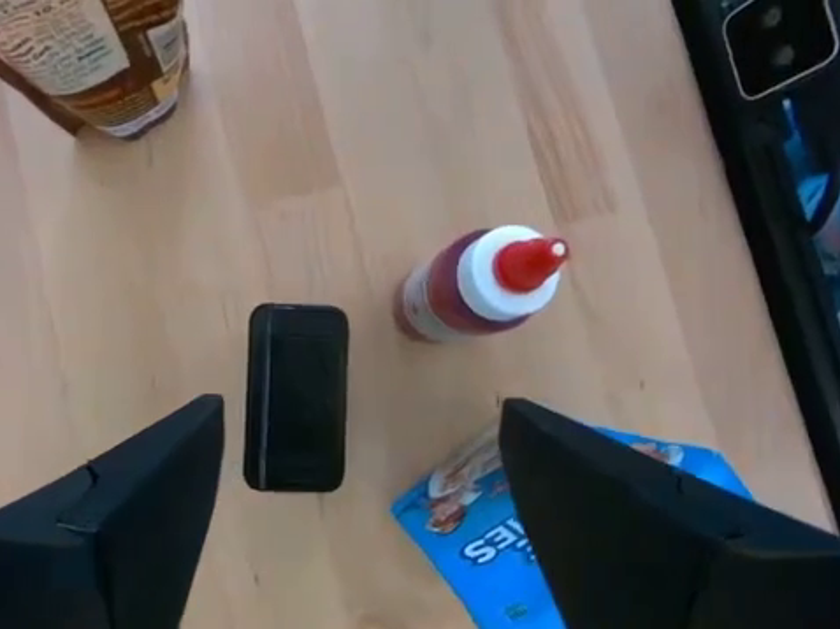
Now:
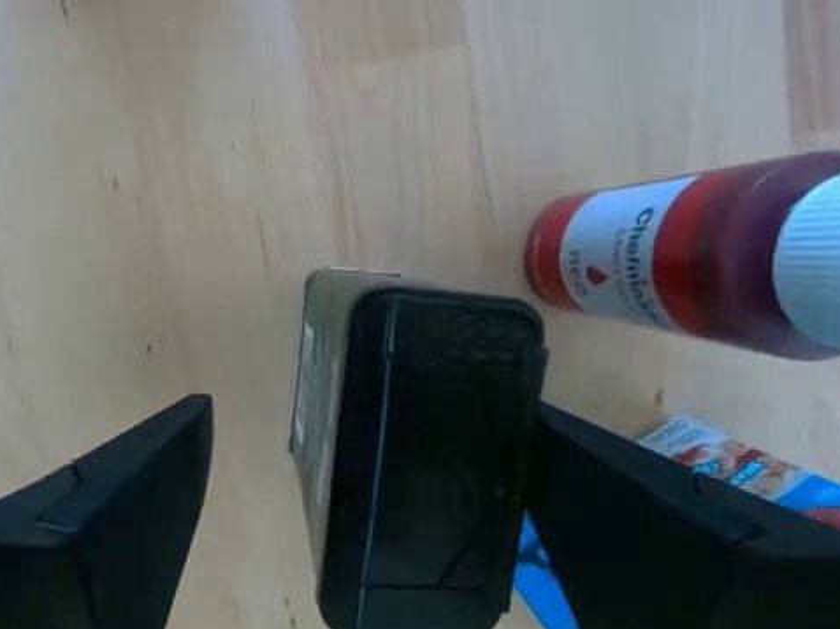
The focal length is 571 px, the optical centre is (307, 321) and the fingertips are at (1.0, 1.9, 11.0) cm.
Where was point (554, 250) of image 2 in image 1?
[401, 302]
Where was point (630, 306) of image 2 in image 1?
[430, 322]
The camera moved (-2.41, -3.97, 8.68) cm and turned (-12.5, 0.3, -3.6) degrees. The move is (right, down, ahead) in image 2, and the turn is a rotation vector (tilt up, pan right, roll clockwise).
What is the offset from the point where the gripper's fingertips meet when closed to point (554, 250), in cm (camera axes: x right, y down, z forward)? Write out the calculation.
In image 1: (401, 302)
Lens distortion: small
With the camera's turn undone = (401, 302) rotated by (12.5, -0.3, 3.6) degrees = (406, 181)
Shift in x = 406 - 554 = -148 px
Pixels from centre = 406 - 307 = 99 px
Depth = (focal length · move right - pixels from centre · move ahead) / shift = (571 · (-2.41) - 99 · 8.68) / (-148) = (-1376.11 - 859.32) / (-148) = -2235.43 / (-148) = 15.1 cm
Right of the camera = (x - centre x) · depth / focal length = (554 - 307) · 15.1 / 571 = 6.5 cm
Down from the camera = (y - centre y) · depth / focal length = (250 - 321) · 15.1 / 571 = -1.9 cm
From the fingertips = (right, down, depth) - fingertips = (6.5, -1.9, 15.1) - (1.0, 1.9, 11.0) = (5.5, -3.8, 4.1) cm
Would closing now pinch that exact spot? no
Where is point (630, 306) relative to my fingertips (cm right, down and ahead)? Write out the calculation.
In image 1: (430, 322)
Lens distortion: small
With the camera's turn undone = (430, 322) rotated by (12.5, -0.3, 3.6) degrees = (433, 204)
Shift in x = 433 - 630 = -197 px
Pixels from centre = 433 - 307 = 126 px
Depth = (focal length · move right - pixels from centre · move ahead) / shift = (571 · (-2.41) - 126 · 8.68) / (-197) = (-1376.11 - 1093.68) / (-197) = -2469.79 / (-197) = 12.5 cm
Right of the camera = (x - centre x) · depth / focal length = (630 - 307) · 12.5 / 571 = 7.1 cm
Down from the camera = (y - centre y) · depth / focal length = (306 - 321) · 12.5 / 571 = -0.3 cm
From the fingertips = (right, down, depth) - fingertips = (7.1, -0.3, 12.5) - (1.0, 1.9, 11.0) = (6.1, -2.2, 1.5) cm
Would closing now pinch that exact spot? no
